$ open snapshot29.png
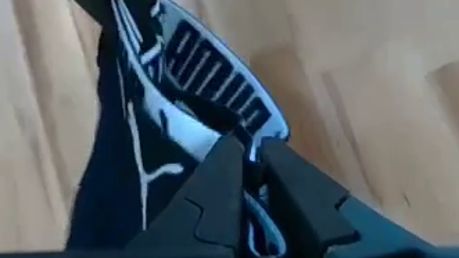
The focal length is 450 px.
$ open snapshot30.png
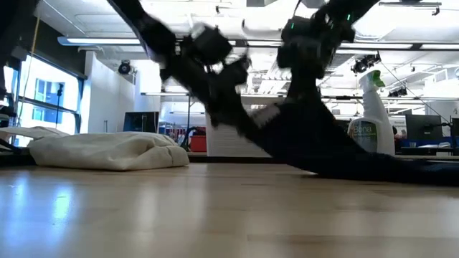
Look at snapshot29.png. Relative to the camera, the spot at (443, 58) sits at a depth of 21.5 centimeters.
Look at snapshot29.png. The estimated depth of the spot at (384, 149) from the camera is 22.3 centimeters.
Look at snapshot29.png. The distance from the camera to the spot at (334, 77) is 23.1 centimeters.
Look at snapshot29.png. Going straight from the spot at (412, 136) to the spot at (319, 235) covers 17.2 centimeters.
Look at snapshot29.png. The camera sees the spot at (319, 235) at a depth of 6.4 centimeters.
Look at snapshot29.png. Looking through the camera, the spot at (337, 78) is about 23.1 centimeters away.
